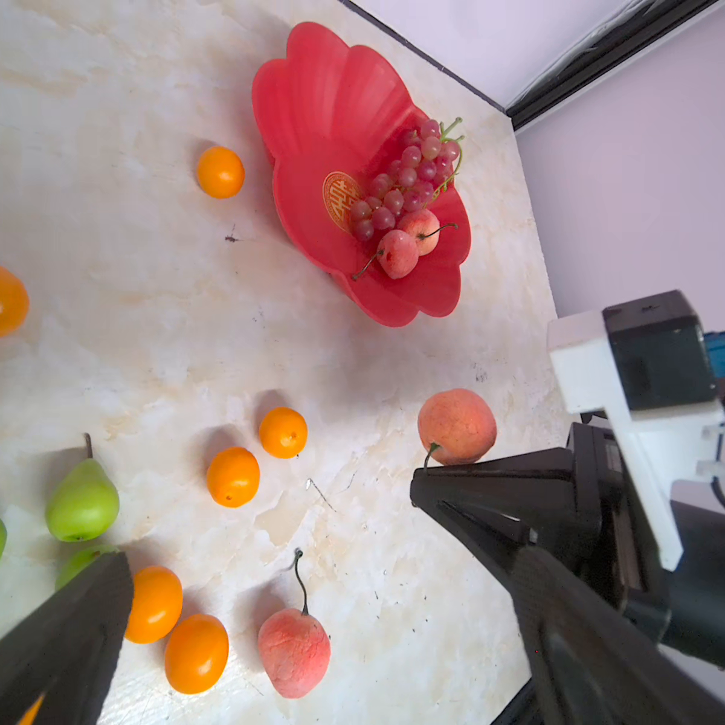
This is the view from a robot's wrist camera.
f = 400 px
- the move from the peach at (455, 418) to the red flower-shaped fruit bowl at (334, 109) in camera left/right, up/down, forward/back?
[1] right 0.059m, up 0.245m, forward 0.162m
[2] right 0.059m, down 0.245m, forward 0.162m
[3] left 0.059m, down 0.245m, forward 0.162m
[4] left 0.059m, up 0.245m, forward 0.162m
- 4
- So the gripper opens to 0.066m. Is the peach at (455, 418) narrow enough for it?
[1] No
[2] Yes
- 2
